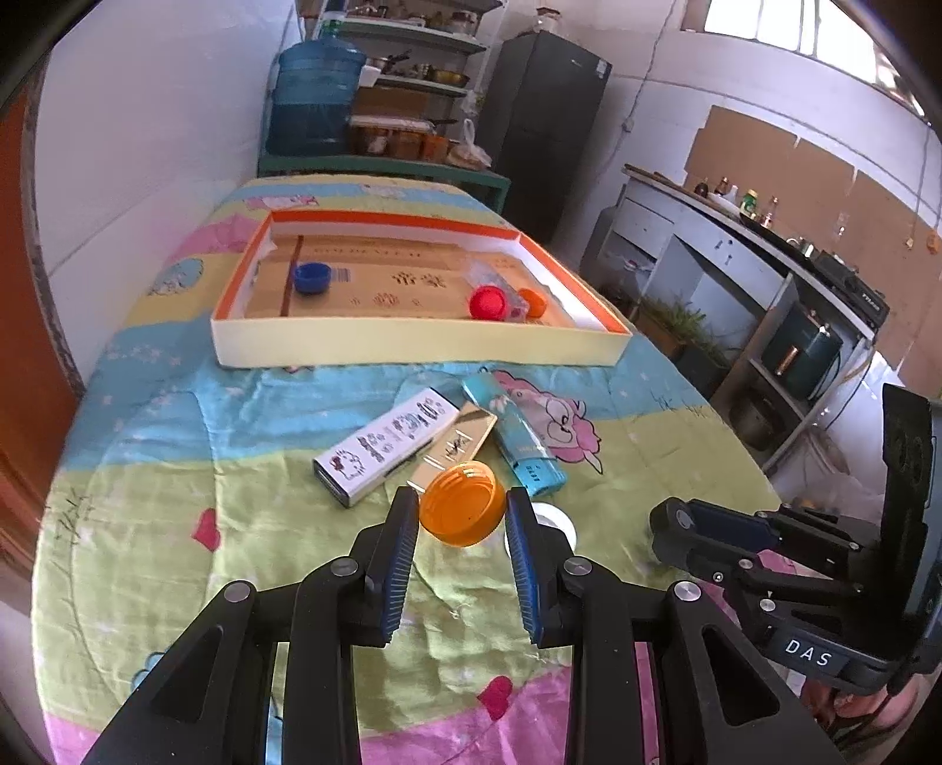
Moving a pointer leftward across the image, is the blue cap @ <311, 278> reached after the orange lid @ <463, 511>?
yes
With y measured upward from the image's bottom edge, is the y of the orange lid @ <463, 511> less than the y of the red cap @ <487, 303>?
yes
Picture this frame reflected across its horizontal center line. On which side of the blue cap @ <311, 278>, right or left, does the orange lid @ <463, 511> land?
right
